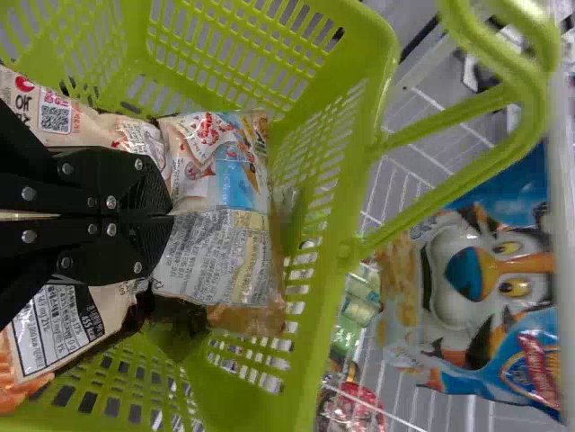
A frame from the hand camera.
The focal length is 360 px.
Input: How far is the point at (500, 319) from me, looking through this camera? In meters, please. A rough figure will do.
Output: 0.30 m
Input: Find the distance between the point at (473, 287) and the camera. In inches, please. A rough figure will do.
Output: 13 in
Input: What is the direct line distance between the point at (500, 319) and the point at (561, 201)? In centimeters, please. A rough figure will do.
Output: 19 cm
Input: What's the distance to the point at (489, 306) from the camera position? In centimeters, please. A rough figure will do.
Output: 32 cm
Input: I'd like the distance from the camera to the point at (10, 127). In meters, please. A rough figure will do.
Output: 0.09 m
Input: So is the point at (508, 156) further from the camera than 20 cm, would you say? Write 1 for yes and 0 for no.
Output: 0
